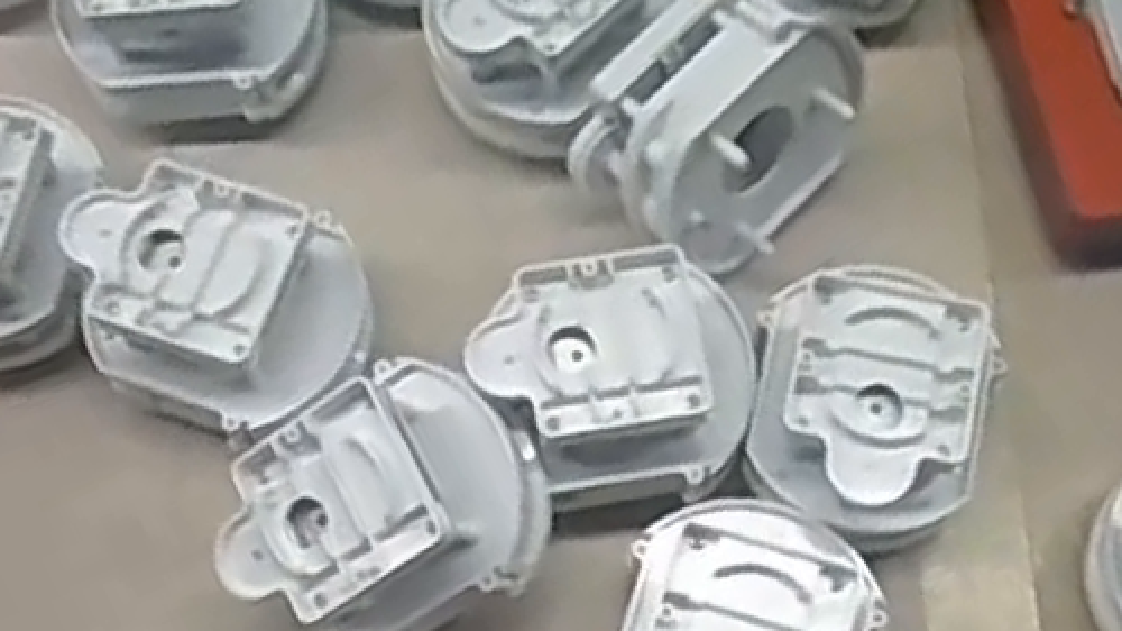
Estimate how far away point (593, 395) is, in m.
0.36
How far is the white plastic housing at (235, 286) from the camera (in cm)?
38.8
